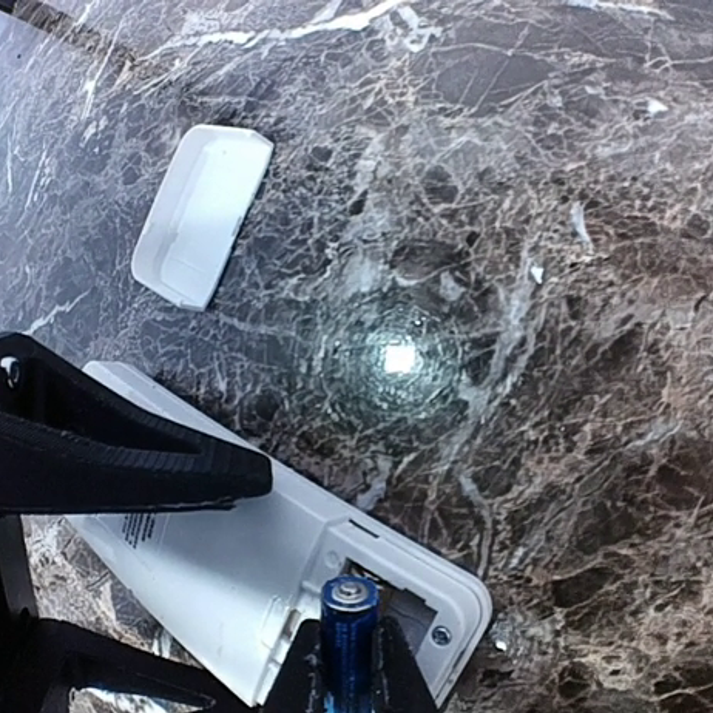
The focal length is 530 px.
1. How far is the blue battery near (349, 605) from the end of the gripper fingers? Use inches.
0.6 in
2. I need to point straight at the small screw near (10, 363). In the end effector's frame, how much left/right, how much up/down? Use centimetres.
7.9 cm left, 4.3 cm up
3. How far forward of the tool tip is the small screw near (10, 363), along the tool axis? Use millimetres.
35 mm
